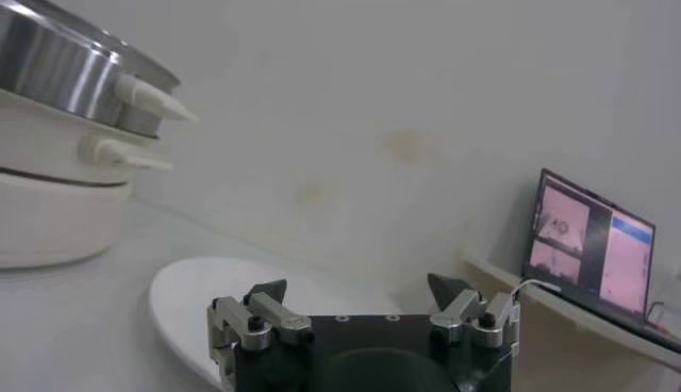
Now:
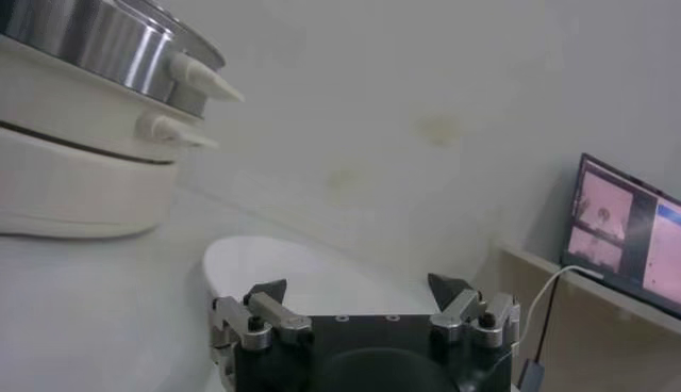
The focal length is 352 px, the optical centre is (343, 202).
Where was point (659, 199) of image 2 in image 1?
[613, 212]
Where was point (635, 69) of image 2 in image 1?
[588, 90]
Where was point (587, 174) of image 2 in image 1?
[547, 188]
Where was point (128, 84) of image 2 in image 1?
[70, 109]
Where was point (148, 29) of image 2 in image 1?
[92, 52]
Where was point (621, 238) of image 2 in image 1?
[580, 249]
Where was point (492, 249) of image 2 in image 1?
[459, 263]
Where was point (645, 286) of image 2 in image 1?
[602, 295]
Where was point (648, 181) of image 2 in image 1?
[603, 195]
